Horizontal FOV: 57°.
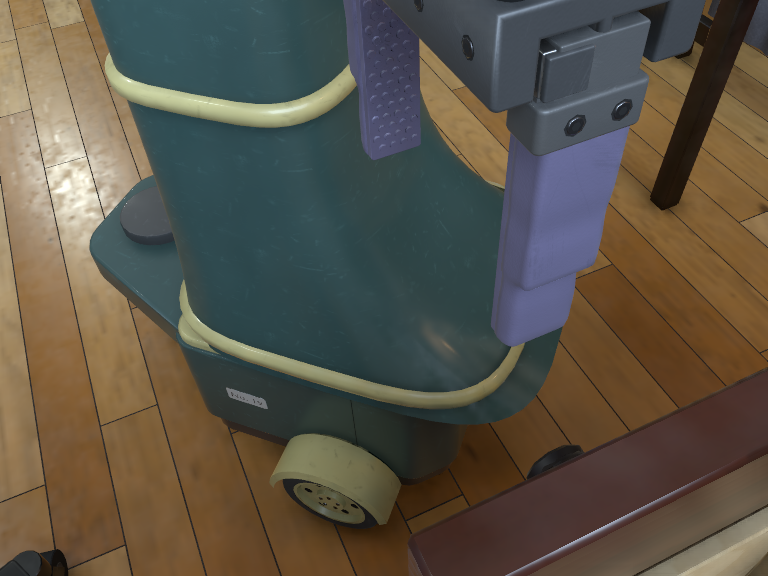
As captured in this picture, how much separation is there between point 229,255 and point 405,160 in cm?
20.0

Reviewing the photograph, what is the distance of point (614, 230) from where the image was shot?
122.6 centimetres

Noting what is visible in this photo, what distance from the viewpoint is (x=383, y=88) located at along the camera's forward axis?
0.786ft

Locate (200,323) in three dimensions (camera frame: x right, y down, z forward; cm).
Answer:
(-20.1, 3.9, 77.9)

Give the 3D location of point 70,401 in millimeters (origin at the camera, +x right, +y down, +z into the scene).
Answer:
(-460, 166, 1044)

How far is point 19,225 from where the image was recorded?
129.9 centimetres

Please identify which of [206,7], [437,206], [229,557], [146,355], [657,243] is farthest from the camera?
[657,243]

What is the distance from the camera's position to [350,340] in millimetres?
705

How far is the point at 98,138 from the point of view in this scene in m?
1.461

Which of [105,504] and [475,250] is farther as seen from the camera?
[105,504]

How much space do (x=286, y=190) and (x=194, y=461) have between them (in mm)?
518

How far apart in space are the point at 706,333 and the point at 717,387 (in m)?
0.097

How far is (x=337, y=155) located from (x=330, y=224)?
6.5cm

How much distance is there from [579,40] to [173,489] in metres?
0.931

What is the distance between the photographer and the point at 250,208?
24.86 inches

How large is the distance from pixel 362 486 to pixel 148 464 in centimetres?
34.3

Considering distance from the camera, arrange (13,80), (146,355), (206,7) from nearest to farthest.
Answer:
(206,7) → (146,355) → (13,80)

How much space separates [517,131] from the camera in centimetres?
14.4

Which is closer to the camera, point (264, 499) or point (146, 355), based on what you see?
point (264, 499)

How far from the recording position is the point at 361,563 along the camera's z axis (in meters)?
0.872

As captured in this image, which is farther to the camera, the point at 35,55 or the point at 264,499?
the point at 35,55

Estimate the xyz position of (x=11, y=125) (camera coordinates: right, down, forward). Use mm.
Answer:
(-786, -343, 1504)

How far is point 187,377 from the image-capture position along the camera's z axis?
106.3cm
